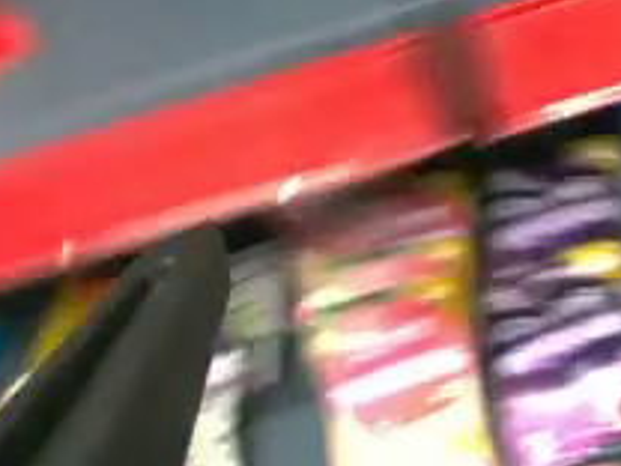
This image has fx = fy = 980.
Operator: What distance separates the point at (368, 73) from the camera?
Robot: approximately 32.5 cm
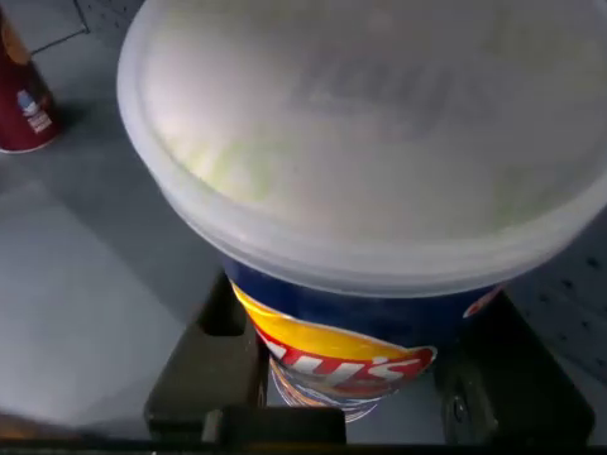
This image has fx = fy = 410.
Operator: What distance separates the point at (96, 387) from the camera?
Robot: approximately 25.6 cm
